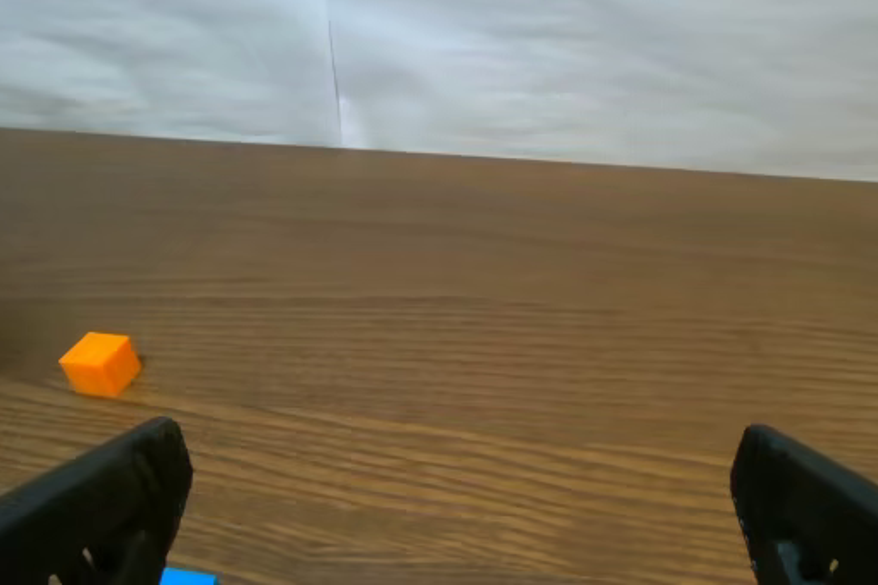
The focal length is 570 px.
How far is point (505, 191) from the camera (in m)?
0.553
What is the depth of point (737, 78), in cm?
54.3
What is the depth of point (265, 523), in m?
0.262
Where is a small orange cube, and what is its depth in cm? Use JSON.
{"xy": [100, 362], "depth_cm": 31.8}
